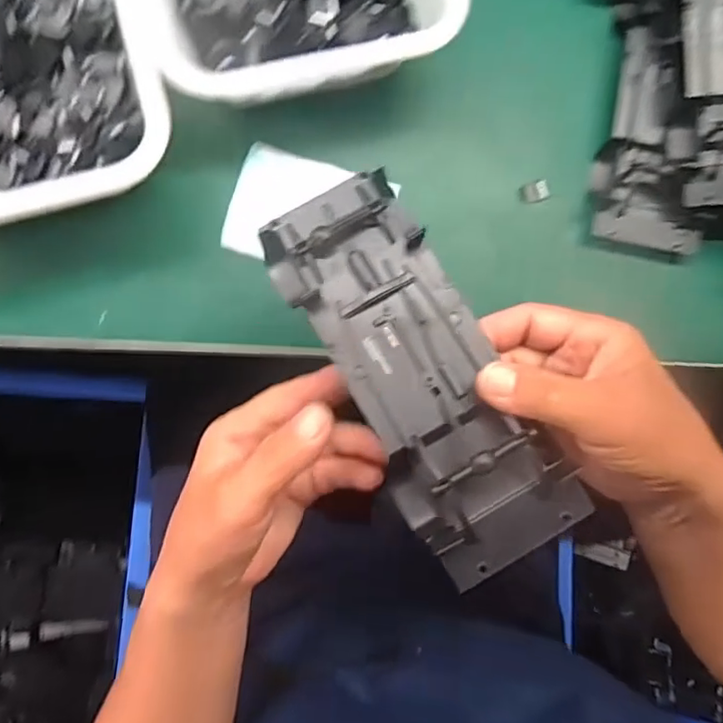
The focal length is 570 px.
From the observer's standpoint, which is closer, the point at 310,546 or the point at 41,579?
the point at 310,546

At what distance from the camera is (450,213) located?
392mm

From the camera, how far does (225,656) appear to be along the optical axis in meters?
0.313

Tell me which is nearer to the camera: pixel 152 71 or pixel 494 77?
pixel 152 71

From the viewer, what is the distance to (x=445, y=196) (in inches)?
15.52

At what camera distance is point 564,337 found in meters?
0.268

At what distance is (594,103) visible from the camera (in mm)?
396

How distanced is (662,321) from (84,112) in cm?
40.7

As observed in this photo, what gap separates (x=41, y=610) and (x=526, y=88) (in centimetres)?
85.9

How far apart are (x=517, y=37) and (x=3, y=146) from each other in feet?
1.152

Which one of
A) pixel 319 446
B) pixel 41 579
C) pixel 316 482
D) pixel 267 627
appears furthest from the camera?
pixel 41 579

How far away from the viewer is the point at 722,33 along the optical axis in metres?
0.360

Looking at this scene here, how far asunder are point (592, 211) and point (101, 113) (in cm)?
32.7

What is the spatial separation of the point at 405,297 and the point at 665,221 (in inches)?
8.65

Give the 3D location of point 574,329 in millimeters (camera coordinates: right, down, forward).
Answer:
(99, -15, 267)

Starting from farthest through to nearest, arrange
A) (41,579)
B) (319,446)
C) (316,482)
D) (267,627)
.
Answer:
(41,579) > (267,627) > (316,482) > (319,446)

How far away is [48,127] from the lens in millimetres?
367

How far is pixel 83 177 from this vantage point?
1.032ft

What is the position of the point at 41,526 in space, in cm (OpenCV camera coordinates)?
(-44.4, 22.9, 79.5)

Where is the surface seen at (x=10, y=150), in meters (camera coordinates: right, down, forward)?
(-0.218, -0.131, 0.357)

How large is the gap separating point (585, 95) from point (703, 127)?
0.080 meters

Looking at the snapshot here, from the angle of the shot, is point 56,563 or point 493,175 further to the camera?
point 56,563

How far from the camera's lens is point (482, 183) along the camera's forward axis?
395 mm
